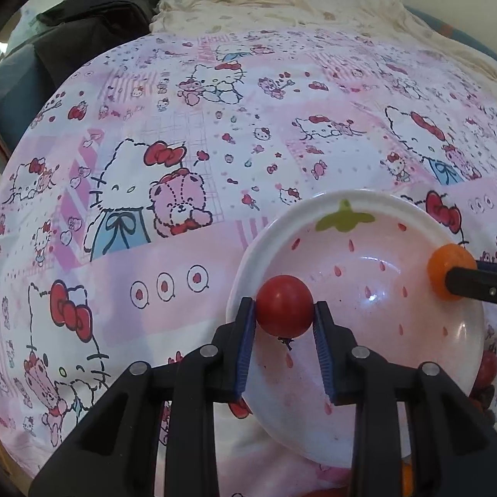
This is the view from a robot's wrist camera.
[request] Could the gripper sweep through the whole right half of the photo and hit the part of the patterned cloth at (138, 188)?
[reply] no
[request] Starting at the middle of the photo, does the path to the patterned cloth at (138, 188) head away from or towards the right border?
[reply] away from
